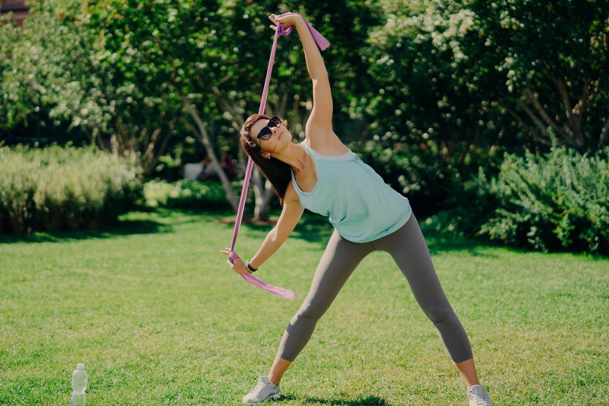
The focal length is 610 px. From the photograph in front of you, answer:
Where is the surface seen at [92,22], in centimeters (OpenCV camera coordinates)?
(-437, -371, 1227)

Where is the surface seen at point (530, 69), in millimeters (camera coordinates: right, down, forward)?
(3862, -2284, 10415)

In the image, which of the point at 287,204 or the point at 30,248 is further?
the point at 30,248

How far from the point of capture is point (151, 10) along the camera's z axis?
464 inches

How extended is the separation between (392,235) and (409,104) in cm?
1130

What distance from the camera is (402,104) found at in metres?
14.5

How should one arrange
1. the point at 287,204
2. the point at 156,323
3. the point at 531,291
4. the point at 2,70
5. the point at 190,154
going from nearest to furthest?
the point at 287,204, the point at 156,323, the point at 531,291, the point at 2,70, the point at 190,154

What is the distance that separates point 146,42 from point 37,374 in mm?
9083

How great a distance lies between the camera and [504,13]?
9.94m

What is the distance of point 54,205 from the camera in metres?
11.6

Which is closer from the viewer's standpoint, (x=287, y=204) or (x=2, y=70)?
(x=287, y=204)

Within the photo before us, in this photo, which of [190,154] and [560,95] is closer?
[560,95]

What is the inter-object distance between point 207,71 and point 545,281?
852 cm

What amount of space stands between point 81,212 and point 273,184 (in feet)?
30.4

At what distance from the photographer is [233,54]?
12154 millimetres

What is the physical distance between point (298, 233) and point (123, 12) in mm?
5579

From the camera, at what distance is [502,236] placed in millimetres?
10144

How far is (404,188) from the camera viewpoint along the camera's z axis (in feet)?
47.4

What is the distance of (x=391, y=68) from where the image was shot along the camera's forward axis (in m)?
12.4

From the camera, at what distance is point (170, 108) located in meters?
16.2

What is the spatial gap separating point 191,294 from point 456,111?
9.55 metres

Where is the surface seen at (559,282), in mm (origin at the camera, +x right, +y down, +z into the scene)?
(3071, 959, 7418)

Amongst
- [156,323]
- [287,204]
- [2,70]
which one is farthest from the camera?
[2,70]
